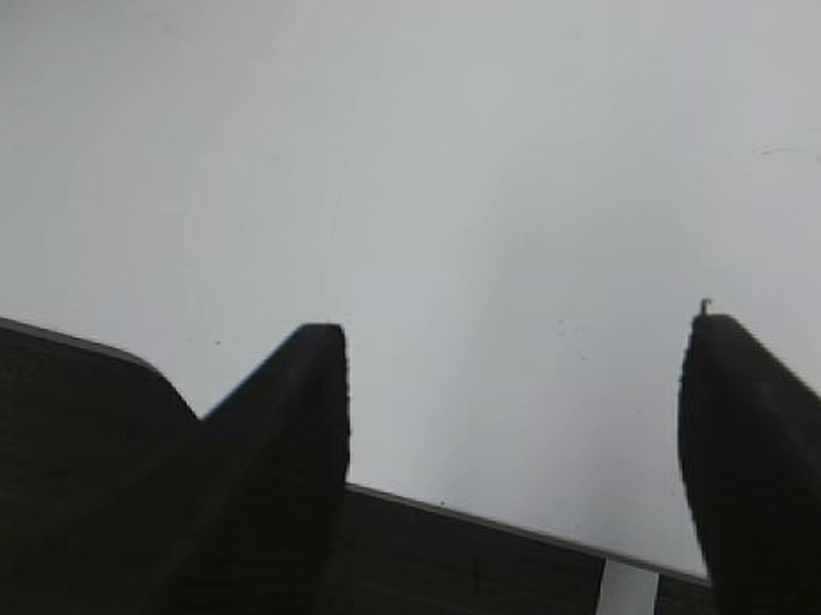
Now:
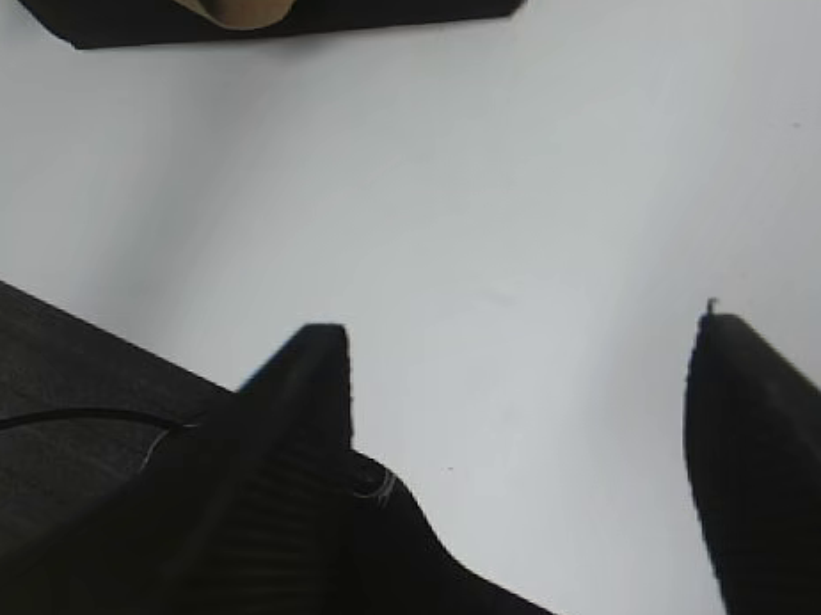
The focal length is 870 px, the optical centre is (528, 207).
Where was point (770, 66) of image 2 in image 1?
out of view
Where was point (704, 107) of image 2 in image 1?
out of view
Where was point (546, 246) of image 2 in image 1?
[318, 105]
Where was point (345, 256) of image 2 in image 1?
[67, 133]
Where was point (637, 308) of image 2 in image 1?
[424, 156]
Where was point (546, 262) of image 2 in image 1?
[319, 120]
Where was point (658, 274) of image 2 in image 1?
[443, 123]
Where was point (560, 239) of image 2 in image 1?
[333, 98]
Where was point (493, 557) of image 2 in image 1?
hidden
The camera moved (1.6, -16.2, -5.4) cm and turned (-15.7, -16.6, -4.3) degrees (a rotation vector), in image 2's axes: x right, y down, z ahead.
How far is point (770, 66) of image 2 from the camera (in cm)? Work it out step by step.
Match in image 1: out of view, so can't triangulate
Estimated depth ≈ 40.2 cm
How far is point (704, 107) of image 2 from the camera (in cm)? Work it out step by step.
Match in image 1: out of view, so can't triangulate
Estimated depth ≈ 40.3 cm
